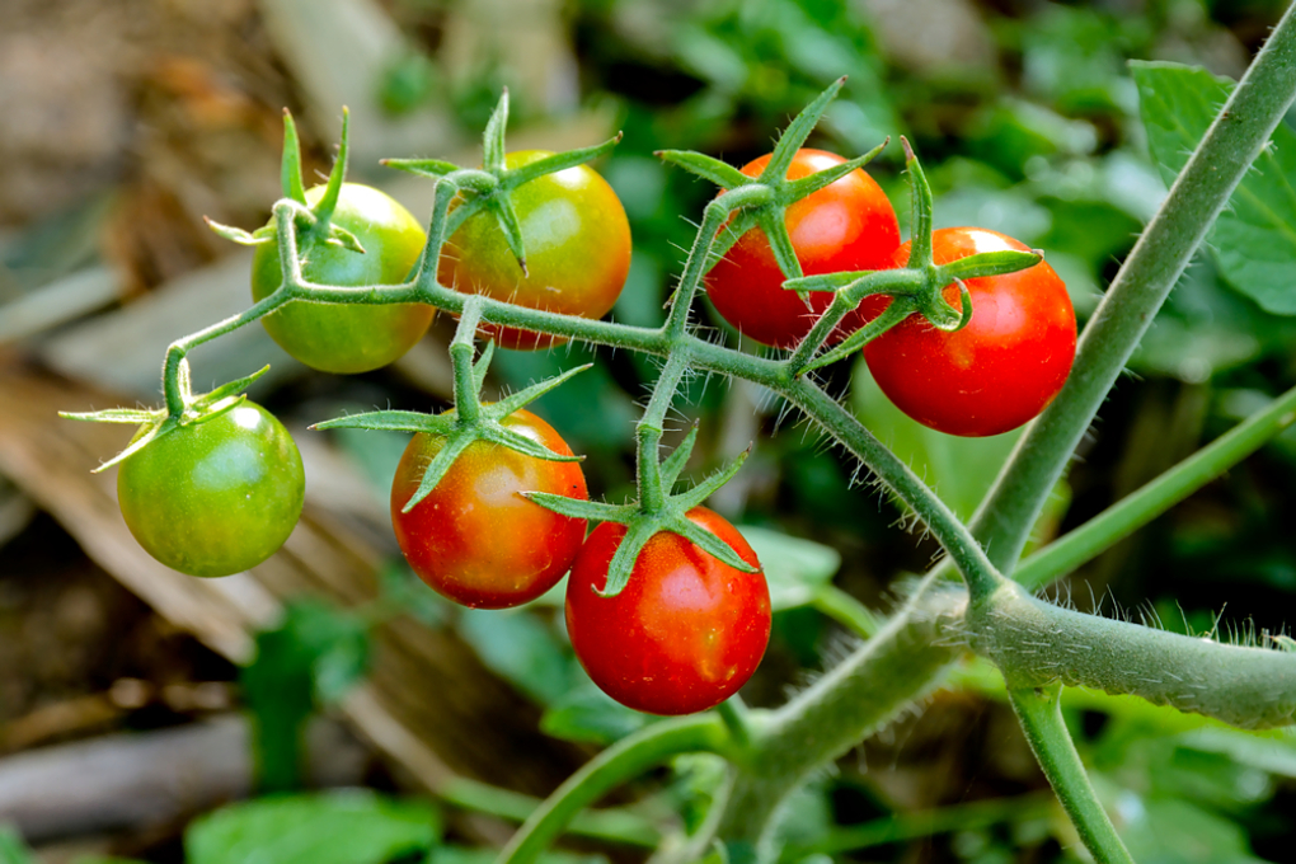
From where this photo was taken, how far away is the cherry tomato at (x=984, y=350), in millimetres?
Estimated at 165 millimetres.

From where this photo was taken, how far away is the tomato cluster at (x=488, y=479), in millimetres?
Estimated at 164 millimetres.

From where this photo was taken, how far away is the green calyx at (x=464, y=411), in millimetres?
Estimated at 161 millimetres.

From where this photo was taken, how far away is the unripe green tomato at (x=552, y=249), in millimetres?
Estimated at 175 millimetres.

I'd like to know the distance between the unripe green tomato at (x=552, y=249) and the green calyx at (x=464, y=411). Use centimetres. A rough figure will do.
3 centimetres or so.

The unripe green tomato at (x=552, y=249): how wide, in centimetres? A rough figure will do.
2 centimetres, roughly.

